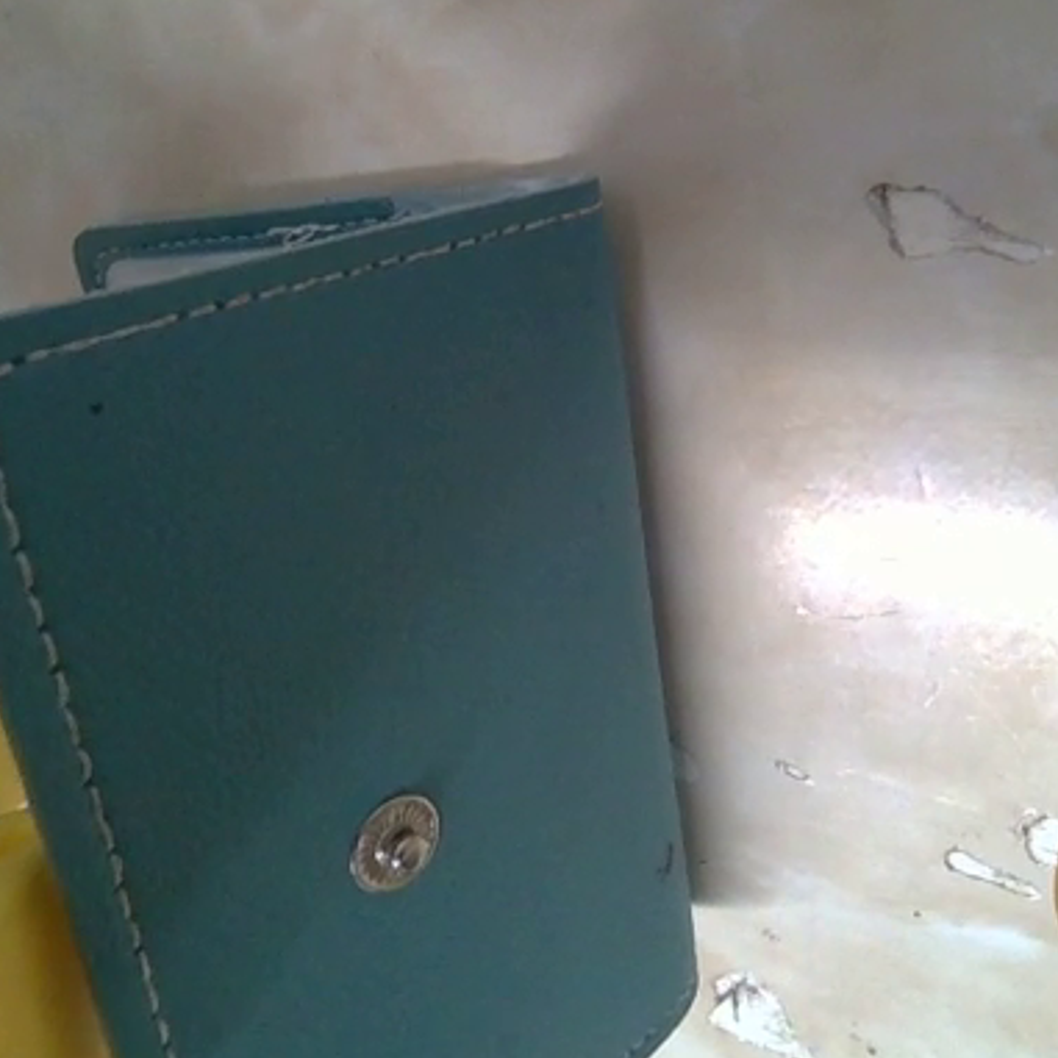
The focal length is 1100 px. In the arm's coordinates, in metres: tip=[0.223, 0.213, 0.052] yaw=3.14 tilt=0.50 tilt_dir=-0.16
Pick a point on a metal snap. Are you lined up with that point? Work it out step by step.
Metal snap: at (395, 842)
Spot straight below the gripper: (785, 607)
Error right in the picture ≈ -0.020 m
Error up in the picture ≈ -0.006 m
Picture right, in the arm's axes = (cos(yaw), sin(yaw)) = (cos(3.14), sin(3.14)) = (-1.000, 0.002)
Picture up, in the arm's axes = (-sin(yaw), cos(yaw)) = (-0.002, -1.000)
Move = error right × picture right + error up × picture up = -0.020 × (-1.000, 0.002) + (-0.006) × (-0.002, -1.000) = (0.020, 0.006) m
Target = tip + move = (0.223, 0.213) + (0.020, 0.006) = (0.243, 0.219) m
Distance to move = √(0.020² + 0.006²) = 0.021 m
Lined up (within 0.02 m)? 0.021 ≥ 0.02, so no
